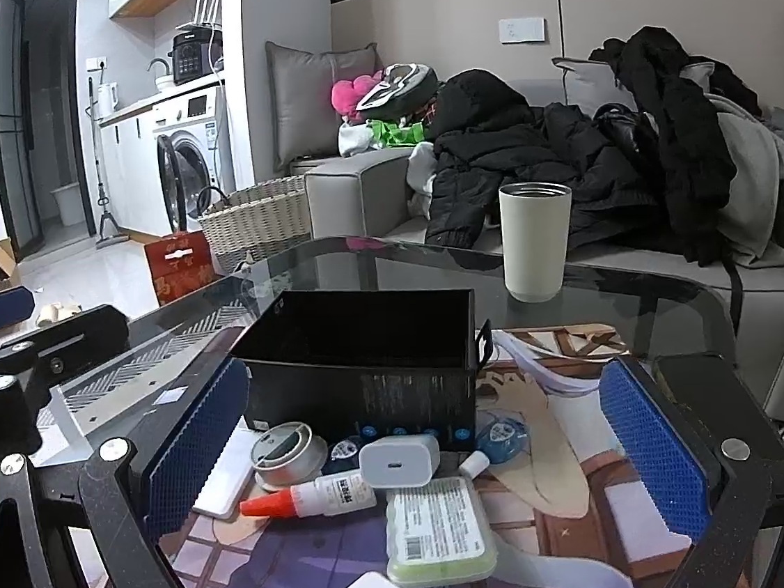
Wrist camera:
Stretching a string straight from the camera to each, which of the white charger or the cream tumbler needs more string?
The cream tumbler.

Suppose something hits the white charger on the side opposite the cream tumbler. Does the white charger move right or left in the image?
Right.

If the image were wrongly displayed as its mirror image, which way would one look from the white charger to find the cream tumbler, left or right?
Left.

